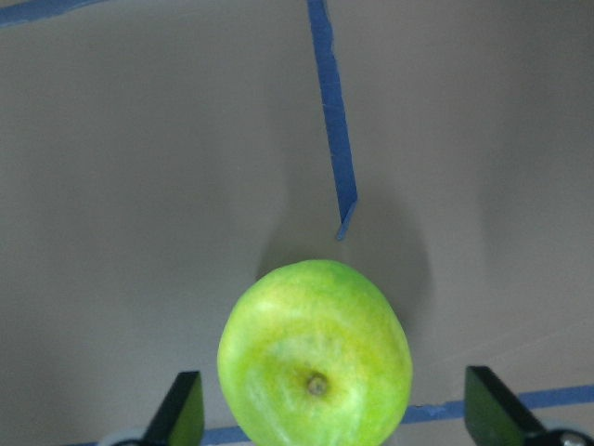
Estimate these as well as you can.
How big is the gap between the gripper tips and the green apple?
0.007 m
